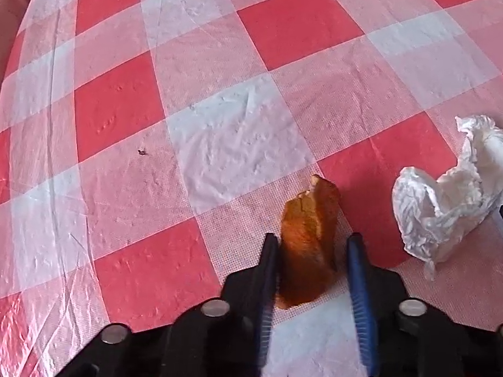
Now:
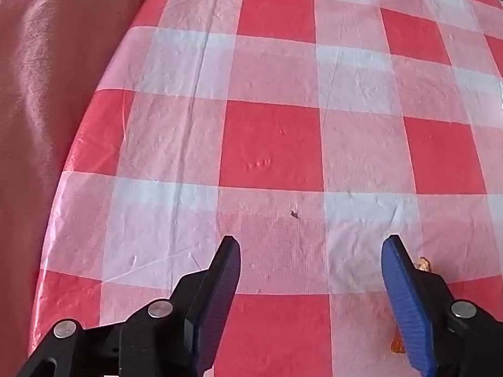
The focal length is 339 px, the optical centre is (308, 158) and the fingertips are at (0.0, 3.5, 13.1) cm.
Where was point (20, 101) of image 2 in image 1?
out of view
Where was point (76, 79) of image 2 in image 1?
out of view
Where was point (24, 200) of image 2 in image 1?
out of view
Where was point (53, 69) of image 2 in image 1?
out of view
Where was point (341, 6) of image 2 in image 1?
out of view
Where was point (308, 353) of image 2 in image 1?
[195, 289]
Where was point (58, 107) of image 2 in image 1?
out of view
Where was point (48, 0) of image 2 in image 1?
out of view
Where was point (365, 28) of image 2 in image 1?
out of view
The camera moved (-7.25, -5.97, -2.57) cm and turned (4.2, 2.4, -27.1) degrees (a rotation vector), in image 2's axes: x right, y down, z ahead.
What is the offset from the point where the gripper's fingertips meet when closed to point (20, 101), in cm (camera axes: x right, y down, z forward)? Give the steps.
Same point in image 1: out of view, so can't triangulate
Depth by eye: about 14.4 cm
Right of the camera: about -17.1 cm
Down from the camera: about -3.4 cm
Offset = (right, down, depth) - fingertips = (-17.1, -3.4, 14.4) - (0.0, 3.5, 13.1) = (-17.1, -6.9, 1.3) cm
Between the fingers? no
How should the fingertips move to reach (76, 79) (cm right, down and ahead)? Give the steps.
Same point in image 1: out of view, so can't triangulate
Depth by eye: about 17.2 cm
Right of the camera: about -14.6 cm
Down from the camera: about -5.0 cm
Offset = (right, down, depth) - fingertips = (-14.6, -5.0, 17.2) - (0.0, 3.5, 13.1) = (-14.6, -8.5, 4.1) cm
Between the fingers? no
